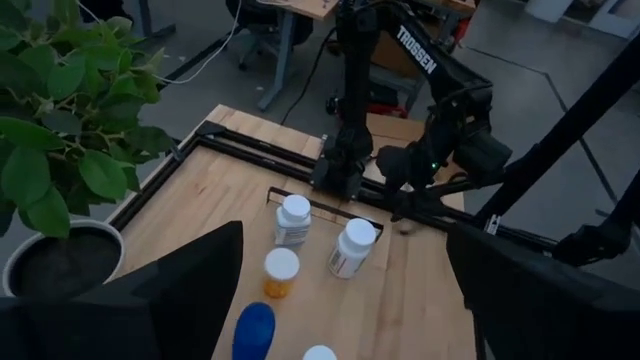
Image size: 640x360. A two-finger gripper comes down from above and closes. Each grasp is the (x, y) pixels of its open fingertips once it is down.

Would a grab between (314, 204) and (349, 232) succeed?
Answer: No

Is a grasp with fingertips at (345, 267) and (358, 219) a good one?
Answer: Yes

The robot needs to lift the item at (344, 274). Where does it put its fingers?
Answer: [[333, 231], [375, 255]]

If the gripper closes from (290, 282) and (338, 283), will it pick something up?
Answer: No

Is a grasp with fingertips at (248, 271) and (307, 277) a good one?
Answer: Yes

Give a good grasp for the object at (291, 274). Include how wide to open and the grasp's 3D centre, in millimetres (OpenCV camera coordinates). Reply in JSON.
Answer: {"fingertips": [[255, 268], [302, 281]], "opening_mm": 65, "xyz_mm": [-58, 124, 436]}

